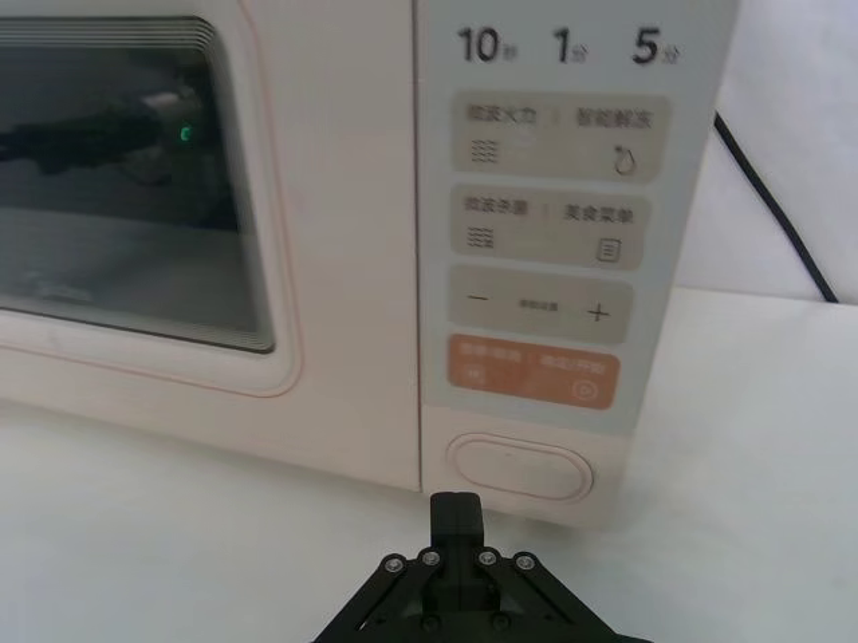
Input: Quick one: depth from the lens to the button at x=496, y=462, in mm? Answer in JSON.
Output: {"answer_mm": 213}
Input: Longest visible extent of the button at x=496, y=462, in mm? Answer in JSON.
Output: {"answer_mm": 57}
